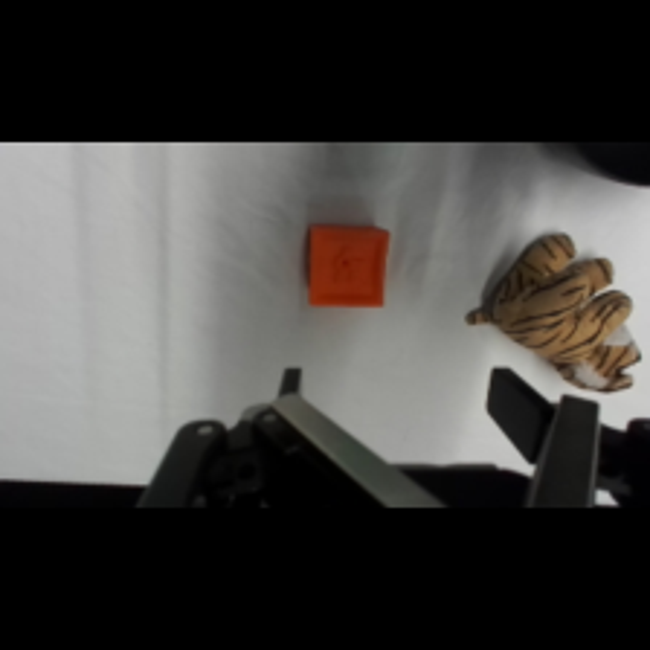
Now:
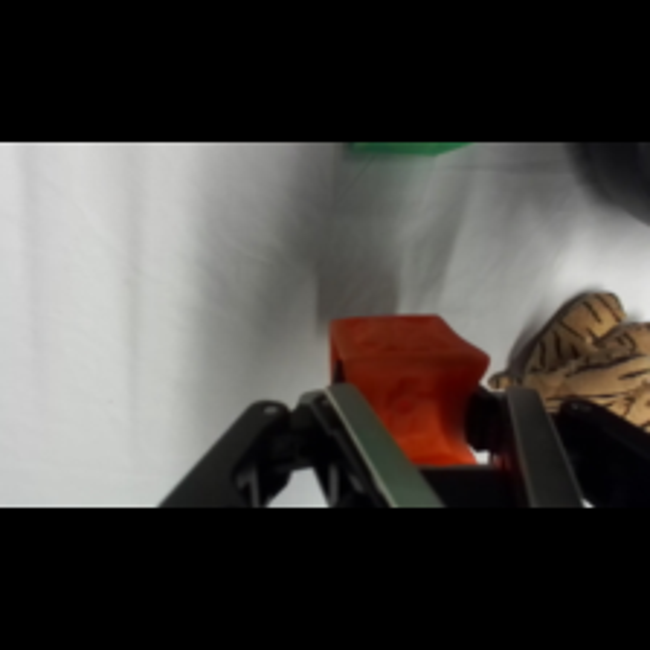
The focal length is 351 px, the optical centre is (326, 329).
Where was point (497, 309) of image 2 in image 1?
[469, 252]
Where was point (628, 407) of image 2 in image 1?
[576, 325]
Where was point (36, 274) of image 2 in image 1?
[87, 236]
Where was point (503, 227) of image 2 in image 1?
[470, 181]
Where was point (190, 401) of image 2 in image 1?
[214, 342]
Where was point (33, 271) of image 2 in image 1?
[85, 233]
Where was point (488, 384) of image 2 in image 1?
[465, 319]
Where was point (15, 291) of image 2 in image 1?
[72, 251]
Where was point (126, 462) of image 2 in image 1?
[163, 396]
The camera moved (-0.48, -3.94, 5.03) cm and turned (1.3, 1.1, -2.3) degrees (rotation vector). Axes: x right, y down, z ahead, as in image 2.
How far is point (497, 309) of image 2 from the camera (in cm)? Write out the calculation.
Match in image 1: (469, 252)
Lens distortion: small
With the camera's turn undone = (469, 252) rotated by (-1.3, -1.1, 2.3) degrees = (463, 266)
Shift in y = 266 - 309 = -43 px
Pixels from centre = 266 - 329 = -63 px
Depth = (focal length * move down - pixels from centre * move ahead) / shift = (351 * (-3.94) - (-63) * 5.03) / (-43) = (-1382.94 - (-316.89)) / (-43) = -1066.05 / (-43) = 24.8 cm
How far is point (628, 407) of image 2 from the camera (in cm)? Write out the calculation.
Match in image 1: (576, 325)
Lens distortion: small
With the camera's turn undone = (576, 325) rotated by (-1.3, -1.1, 2.3) degrees = (566, 343)
Shift in y = 343 - 407 = -64 px
Pixels from centre = 343 - 329 = 14 px
Depth = (focal length * move down - pixels from centre * move ahead) / shift = (351 * (-3.94) - 14 * 5.03) / (-64) = (-1382.94 - 70.42) / (-64) = -1453.36 / (-64) = 22.7 cm
